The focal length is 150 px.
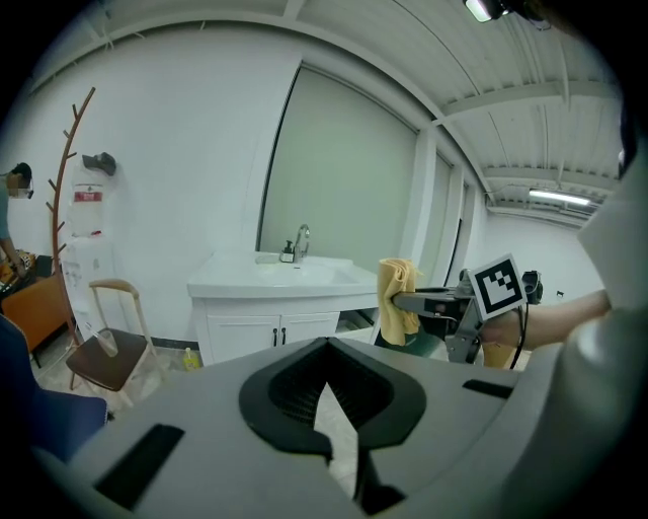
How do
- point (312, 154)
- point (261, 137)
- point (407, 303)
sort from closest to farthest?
point (407, 303) → point (261, 137) → point (312, 154)

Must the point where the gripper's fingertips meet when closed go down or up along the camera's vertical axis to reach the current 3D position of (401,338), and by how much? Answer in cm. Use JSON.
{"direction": "down", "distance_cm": 9.1}

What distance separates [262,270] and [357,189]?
1112 mm

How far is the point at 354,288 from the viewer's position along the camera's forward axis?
736 mm

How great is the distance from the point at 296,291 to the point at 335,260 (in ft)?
2.21

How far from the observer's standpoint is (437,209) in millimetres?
2030

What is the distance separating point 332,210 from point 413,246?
43.06 inches

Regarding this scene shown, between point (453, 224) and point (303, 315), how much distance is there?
2824mm

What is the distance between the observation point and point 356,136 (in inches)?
47.47

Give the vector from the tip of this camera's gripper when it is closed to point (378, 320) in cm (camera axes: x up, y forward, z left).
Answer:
(-33.6, 81.0, -33.6)

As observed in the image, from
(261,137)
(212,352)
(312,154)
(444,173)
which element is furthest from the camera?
(444,173)

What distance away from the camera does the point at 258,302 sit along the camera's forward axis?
22.12 inches

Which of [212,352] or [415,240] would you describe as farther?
[415,240]

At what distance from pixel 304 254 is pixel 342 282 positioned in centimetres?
36.0

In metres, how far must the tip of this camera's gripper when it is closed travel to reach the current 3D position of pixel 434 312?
0.17

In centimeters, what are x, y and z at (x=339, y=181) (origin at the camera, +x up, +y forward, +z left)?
(68.9, 124.4, -13.0)

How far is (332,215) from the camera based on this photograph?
4.228 ft

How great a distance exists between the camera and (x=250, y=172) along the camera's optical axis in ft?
2.74

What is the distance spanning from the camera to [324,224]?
1.27 metres

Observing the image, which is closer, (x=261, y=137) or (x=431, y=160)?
(x=261, y=137)

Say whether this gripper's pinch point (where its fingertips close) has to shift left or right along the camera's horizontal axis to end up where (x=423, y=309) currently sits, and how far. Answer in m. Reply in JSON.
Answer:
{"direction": "right", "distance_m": 0.139}

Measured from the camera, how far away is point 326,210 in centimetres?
125.4

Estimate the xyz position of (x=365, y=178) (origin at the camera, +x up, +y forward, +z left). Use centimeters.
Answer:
(79.0, 134.6, -38.7)

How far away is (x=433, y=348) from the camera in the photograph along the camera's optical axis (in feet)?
3.87

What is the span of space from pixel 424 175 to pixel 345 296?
1824 mm

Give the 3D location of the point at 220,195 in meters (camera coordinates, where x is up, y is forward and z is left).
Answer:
(0.404, 0.791, 0.643)

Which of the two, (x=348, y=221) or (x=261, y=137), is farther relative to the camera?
(x=348, y=221)
